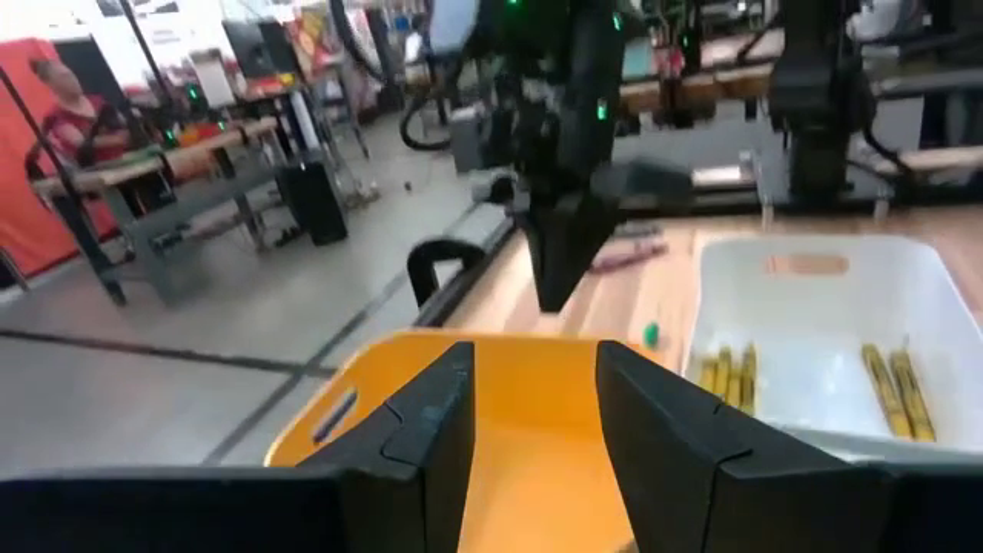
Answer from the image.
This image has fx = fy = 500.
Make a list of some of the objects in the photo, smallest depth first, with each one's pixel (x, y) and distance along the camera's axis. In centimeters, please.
1. yellow marker: [896, 417], 29.4 cm
2. yellow marker: [910, 392], 30.7 cm
3. orange plastic bin: [542, 478], 31.3 cm
4. yellow marker: [750, 357], 36.5 cm
5. white plastic bin: [808, 304], 36.7 cm
6. yellow marker: [725, 358], 36.9 cm
7. wooden workbench: [662, 289], 48.7 cm
8. wooden workbench: [95, 180], 260.1 cm
9. black computer tower: [309, 189], 344.9 cm

